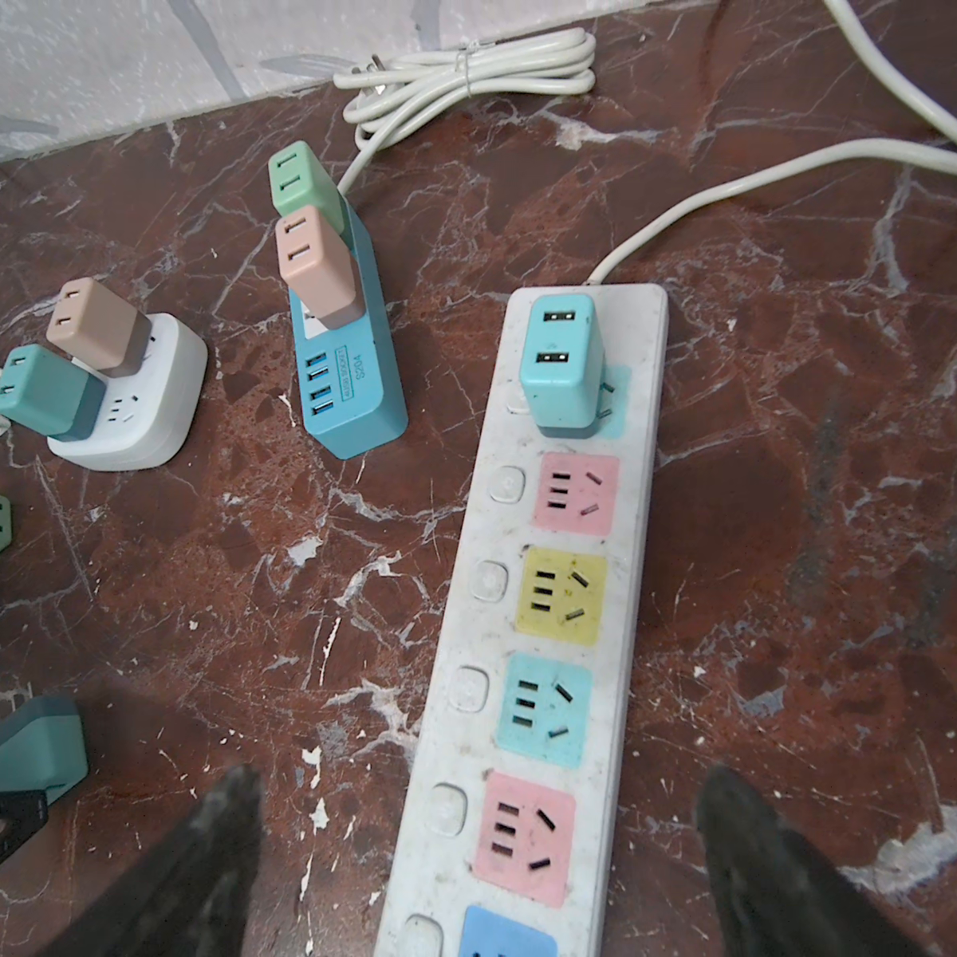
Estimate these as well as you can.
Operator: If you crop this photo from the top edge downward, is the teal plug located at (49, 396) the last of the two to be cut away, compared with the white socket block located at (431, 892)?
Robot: no
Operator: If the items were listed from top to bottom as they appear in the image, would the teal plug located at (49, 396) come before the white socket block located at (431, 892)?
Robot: yes
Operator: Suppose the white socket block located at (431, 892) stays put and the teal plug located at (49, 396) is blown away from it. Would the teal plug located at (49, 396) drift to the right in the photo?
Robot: no
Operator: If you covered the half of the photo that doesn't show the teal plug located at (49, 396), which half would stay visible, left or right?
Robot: left
